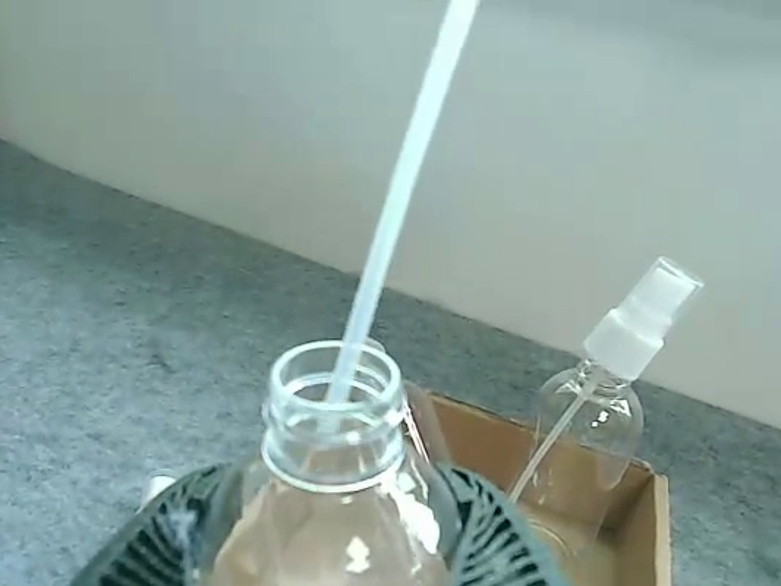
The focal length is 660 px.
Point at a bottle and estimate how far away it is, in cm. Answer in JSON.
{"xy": [331, 535], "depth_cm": 9.9}
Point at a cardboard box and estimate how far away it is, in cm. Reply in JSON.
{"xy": [624, 585], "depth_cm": 28.1}
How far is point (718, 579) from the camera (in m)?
0.306
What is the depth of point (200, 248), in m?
0.533
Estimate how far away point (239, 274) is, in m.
0.504
